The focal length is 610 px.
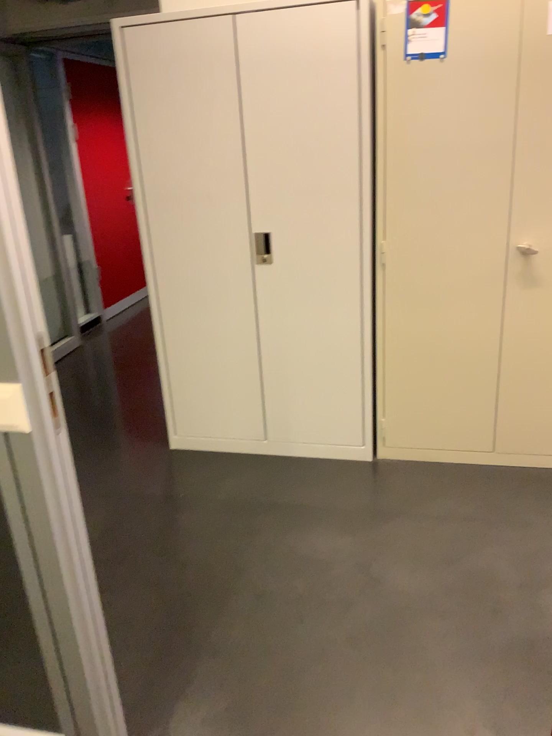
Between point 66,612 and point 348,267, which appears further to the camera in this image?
point 348,267

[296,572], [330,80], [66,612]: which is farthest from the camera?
[330,80]

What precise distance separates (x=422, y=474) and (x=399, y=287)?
82 centimetres

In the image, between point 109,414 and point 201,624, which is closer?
point 201,624

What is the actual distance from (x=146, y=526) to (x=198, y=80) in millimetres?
1769

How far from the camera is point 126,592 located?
2.06m

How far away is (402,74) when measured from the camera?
2.29 metres

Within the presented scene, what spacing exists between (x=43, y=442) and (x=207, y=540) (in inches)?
52.8

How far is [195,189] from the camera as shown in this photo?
256 cm

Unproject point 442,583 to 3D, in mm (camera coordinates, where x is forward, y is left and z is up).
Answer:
(2029, -555, -739)

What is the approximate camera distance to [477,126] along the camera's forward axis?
89.4 inches

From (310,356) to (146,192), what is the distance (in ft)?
3.28

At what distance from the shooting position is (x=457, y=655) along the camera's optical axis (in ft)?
5.74

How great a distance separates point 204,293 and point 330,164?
0.78 metres

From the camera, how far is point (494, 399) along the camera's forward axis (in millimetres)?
2627

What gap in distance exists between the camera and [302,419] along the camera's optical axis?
2.83 metres

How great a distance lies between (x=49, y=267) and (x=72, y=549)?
353cm

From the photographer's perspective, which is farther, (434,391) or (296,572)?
(434,391)

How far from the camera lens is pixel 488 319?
251 cm

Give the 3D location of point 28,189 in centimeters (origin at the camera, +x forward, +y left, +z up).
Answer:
(427, 171, 118)

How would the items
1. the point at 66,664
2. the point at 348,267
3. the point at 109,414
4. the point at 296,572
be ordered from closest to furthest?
the point at 66,664
the point at 296,572
the point at 348,267
the point at 109,414

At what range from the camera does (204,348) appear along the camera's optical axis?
282 centimetres

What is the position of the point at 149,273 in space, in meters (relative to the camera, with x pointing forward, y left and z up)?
(2.69, 0.55, 0.38)
